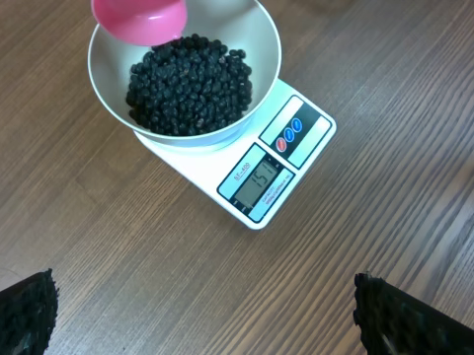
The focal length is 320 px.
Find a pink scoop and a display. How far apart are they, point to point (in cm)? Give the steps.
Pink scoop: at (146, 23), depth ≈ 26.8 cm
Display: at (261, 178), depth ≈ 33.3 cm
Offset across the image ≈ 16.8 cm
Depth offset = 33.3 - 26.8 = 6.5 cm
Straight-line distance = sqrt(offset across the image^2 + depth offset^2) = sqrt(16.8^2 + 6.5^2) = 18.0 cm
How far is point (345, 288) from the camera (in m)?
0.32
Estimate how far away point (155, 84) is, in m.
0.32
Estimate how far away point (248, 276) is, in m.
0.33
